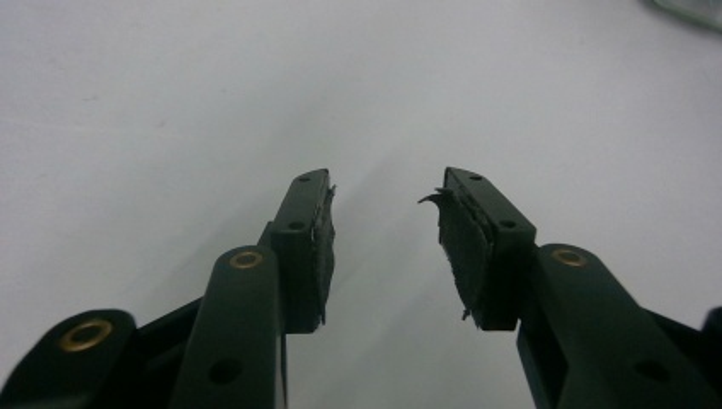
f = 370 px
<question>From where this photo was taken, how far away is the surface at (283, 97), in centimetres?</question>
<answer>The camera is 16 centimetres from the surface at (283, 97).</answer>
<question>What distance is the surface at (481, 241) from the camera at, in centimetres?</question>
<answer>The depth is 8 centimetres.</answer>
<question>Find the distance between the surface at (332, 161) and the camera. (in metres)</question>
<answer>The depth is 0.16 metres.</answer>
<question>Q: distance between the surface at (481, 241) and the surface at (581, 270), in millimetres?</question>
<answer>Looks like 20 millimetres.</answer>
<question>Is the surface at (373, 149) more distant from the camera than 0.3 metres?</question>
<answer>No.</answer>
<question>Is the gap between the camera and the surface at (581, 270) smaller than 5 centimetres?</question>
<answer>No.</answer>
